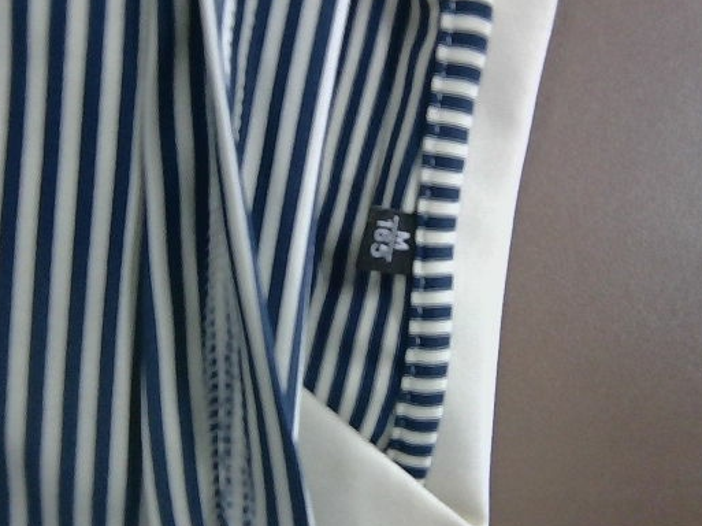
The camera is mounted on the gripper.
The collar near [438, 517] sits 14.7 cm from the camera.
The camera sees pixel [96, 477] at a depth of 12.6 cm.
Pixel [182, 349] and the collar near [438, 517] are 7.1 cm apart.
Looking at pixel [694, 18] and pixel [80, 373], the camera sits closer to pixel [80, 373].
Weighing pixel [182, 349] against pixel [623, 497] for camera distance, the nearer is pixel [182, 349].
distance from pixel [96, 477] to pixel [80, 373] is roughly 2.2 cm
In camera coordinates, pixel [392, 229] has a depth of 13.9 cm.
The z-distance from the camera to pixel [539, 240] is 17.0 cm.
